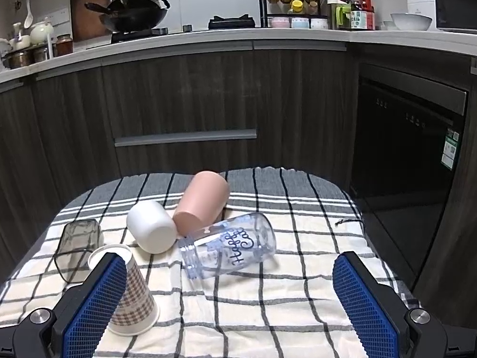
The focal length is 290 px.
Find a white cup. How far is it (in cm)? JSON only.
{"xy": [152, 228], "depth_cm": 40.6}
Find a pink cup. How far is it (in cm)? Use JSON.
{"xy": [205, 198], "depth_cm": 46.9}
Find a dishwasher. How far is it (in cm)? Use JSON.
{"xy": [410, 118], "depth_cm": 67.4}
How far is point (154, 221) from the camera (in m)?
0.41
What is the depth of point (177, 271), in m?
0.39
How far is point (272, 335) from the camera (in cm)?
28.7
